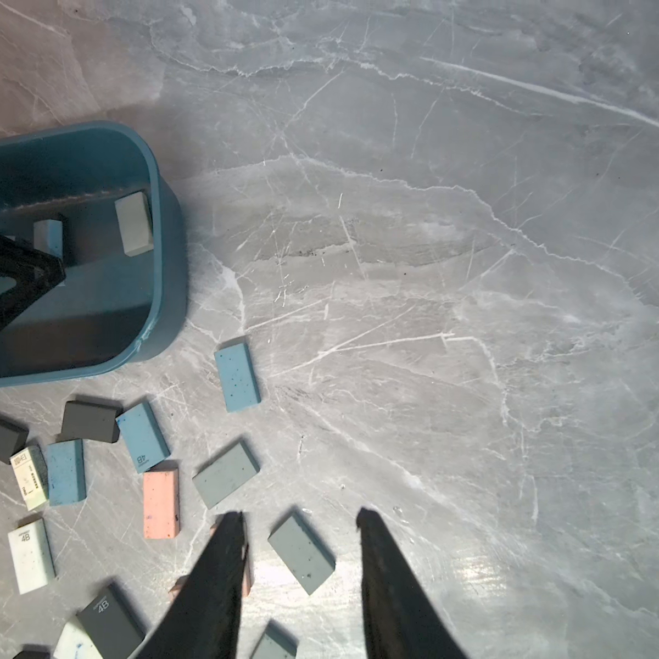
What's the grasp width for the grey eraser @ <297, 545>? 28 mm.
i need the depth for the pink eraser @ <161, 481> 277 mm.
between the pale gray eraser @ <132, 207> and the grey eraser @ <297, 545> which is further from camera The pale gray eraser.
